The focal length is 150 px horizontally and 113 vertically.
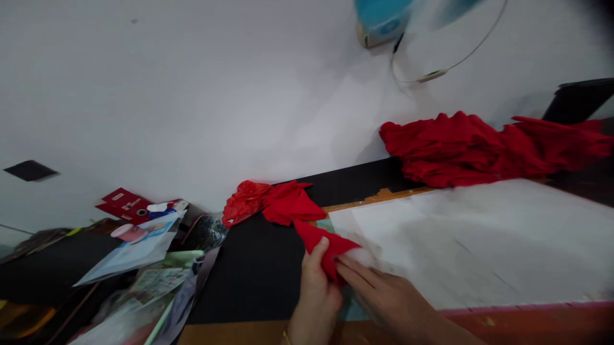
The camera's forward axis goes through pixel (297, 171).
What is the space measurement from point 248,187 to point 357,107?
1.937ft

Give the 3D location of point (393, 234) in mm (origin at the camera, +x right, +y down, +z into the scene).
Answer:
(231, 199, 361)

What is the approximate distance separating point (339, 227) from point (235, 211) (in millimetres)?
414

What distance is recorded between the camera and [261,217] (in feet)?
1.79

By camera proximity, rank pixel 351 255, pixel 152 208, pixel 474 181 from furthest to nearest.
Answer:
1. pixel 152 208
2. pixel 474 181
3. pixel 351 255

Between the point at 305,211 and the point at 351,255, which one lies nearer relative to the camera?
the point at 351,255

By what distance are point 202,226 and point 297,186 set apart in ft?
2.24

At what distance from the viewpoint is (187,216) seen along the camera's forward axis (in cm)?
89.6

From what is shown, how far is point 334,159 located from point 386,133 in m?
0.23

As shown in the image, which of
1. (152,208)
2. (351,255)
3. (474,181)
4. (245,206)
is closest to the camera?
(351,255)

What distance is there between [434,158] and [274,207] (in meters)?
0.50

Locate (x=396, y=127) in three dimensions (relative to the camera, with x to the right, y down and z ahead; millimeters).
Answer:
(336, -200, 509)

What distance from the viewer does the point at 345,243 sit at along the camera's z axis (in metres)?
0.26

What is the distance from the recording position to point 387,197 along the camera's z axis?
472mm

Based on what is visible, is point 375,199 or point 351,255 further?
point 375,199

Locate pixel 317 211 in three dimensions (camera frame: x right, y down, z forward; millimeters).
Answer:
(64, 161, 466)

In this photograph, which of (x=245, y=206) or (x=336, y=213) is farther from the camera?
(x=245, y=206)

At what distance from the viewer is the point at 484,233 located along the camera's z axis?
30.1cm

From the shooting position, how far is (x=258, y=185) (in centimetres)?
66.0

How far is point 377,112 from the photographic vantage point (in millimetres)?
521

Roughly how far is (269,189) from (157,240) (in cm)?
52.5

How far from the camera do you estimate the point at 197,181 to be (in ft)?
6.33

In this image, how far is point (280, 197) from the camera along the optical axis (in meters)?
0.53
